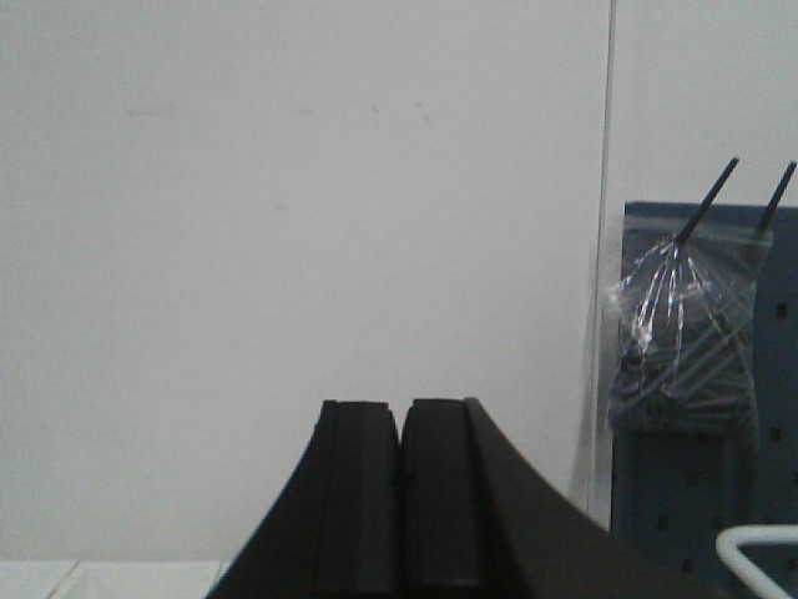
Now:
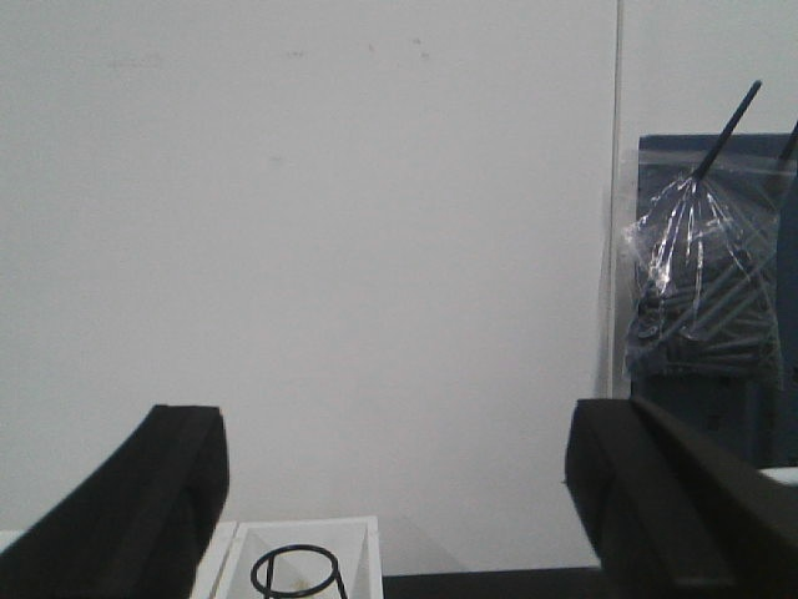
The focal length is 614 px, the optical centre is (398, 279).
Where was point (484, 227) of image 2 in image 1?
[476, 281]
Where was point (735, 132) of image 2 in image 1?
[715, 203]
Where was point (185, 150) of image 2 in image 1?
[196, 196]
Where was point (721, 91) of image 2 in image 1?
[702, 163]
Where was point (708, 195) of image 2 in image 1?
[689, 260]
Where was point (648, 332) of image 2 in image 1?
[630, 388]
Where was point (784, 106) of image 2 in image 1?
[762, 180]
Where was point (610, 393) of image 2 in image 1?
[593, 447]
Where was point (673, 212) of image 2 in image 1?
[656, 275]
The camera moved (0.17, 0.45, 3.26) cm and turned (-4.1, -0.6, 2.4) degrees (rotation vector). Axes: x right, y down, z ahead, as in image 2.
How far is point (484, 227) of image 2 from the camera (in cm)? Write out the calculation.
Match in image 1: (476, 281)
Lens distortion: small
With the camera's turn undone = (476, 281) rotated by (4.1, 0.6, -2.4) degrees = (482, 234)
Parallax in y = 234 − 227 = 7 px, too small to triangulate
Depth by eye ≈ 74.6 cm
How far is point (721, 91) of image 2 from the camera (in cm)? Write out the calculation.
Match in image 1: (702, 163)
Lens distortion: small
With the camera's turn undone = (702, 163) rotated by (4.1, 0.6, -2.4) degrees = (709, 103)
Parallax in x = 709 − 721 = -12 px
Pixels from centre = 709 − 398 = 311 px
Depth = (focal length × move right − pixels from centre × move ahead) / parallax = (614 × 0.17 − 311 × 3.26) / (-12) = (104.38 − 1013.86) / (-12) = -909.48 / (-12) = 75.8 cm
